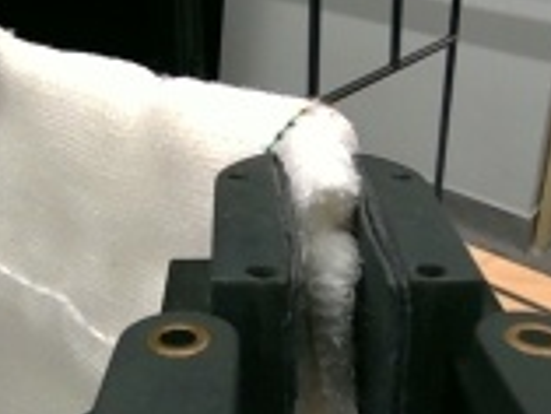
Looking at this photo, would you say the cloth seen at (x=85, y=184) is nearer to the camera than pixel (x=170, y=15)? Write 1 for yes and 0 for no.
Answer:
1
